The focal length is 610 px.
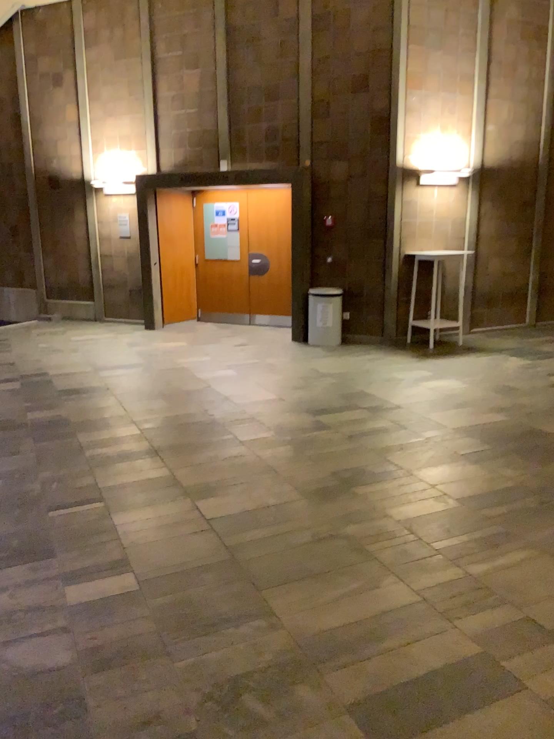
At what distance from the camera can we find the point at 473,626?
2375 mm

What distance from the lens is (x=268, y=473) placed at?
3891 mm

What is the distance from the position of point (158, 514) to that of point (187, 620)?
0.97 metres

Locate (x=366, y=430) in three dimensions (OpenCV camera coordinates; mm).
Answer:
(685, 519, 4633)

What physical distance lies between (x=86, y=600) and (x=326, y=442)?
223 cm

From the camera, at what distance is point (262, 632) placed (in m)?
2.36

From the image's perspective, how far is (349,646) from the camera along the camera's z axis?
2270 mm

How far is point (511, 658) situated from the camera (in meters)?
2.20

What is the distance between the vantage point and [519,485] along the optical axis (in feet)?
12.0

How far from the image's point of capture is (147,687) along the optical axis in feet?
6.81

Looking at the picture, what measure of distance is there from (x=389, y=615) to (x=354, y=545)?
56cm

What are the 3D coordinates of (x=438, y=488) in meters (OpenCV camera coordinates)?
(0.97, 0.75, 3.64)

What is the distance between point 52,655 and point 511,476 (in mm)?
2772

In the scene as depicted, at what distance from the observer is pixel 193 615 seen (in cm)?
247

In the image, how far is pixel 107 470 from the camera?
3932mm

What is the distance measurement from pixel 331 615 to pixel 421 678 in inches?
17.7

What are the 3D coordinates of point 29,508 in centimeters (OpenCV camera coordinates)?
(-138, 82, 342)
